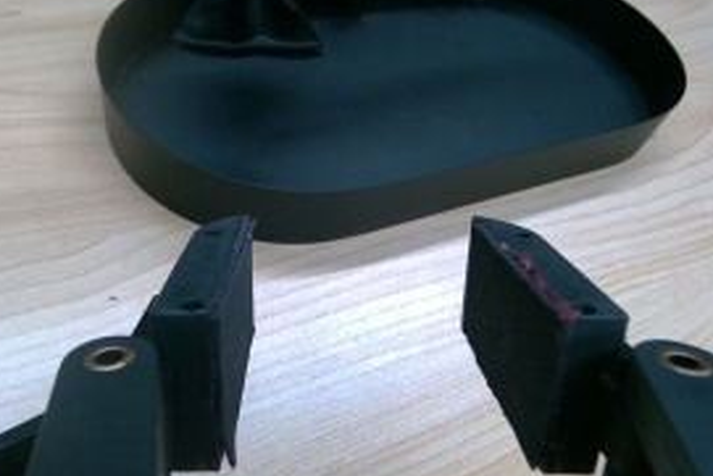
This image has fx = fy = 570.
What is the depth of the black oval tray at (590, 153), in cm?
28.0
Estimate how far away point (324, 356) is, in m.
0.19
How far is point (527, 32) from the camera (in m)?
0.35
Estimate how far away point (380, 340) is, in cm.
19.7
